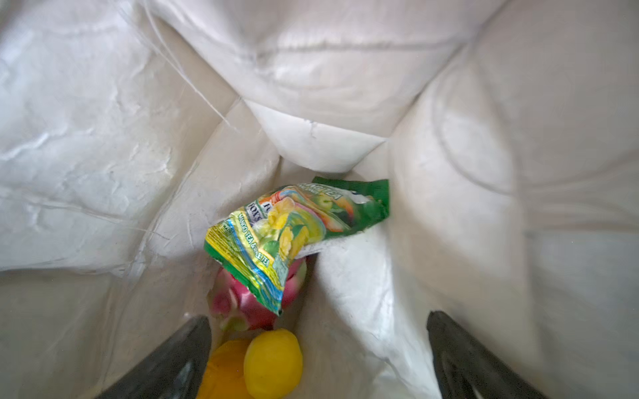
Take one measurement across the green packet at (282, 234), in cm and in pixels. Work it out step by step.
Actual size ≈ 13.6 cm
Endpoints: (235, 277), (345, 180)
Size in pixels = √((345 - 235)² + (277 - 180)²) = 147 px
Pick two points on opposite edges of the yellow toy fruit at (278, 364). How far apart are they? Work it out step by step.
Actual size ≈ 5.4 cm
Endpoints: (244, 364), (302, 364)
Size in pixels = 302 - 244 = 58 px
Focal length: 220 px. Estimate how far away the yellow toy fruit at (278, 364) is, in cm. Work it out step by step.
Depth = focal length · actual size / size in pixels = 220 · 5.4 / 58 = 20.5 cm
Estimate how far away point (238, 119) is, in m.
0.192
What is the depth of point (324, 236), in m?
0.166
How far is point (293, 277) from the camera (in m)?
0.224
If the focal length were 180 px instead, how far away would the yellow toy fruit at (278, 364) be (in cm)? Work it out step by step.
Depth = focal length · actual size / size in pixels = 180 · 5.4 / 58 = 16.8 cm
